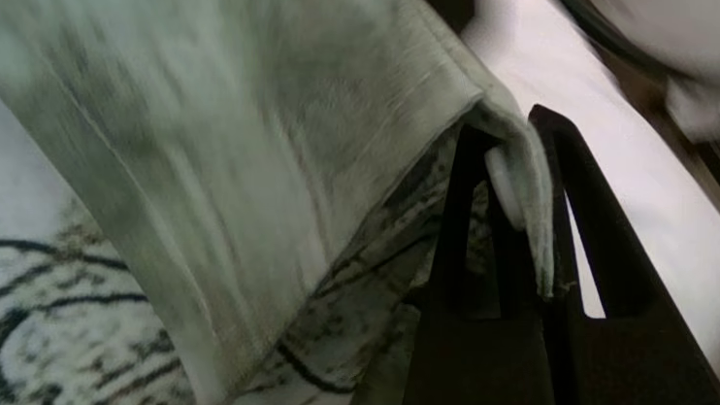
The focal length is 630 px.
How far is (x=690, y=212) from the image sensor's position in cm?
47.3

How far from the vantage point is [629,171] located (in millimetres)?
442

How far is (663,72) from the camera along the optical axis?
94.2 centimetres

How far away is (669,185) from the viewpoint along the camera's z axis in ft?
1.532

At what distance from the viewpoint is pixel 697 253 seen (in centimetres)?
46.2

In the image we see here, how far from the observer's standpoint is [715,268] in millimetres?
473

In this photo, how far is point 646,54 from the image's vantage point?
0.926 m

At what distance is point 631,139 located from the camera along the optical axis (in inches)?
18.27

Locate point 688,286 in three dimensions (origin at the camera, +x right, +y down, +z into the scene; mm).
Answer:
(240, 63, 440)

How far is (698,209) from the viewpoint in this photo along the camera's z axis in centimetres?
48.2
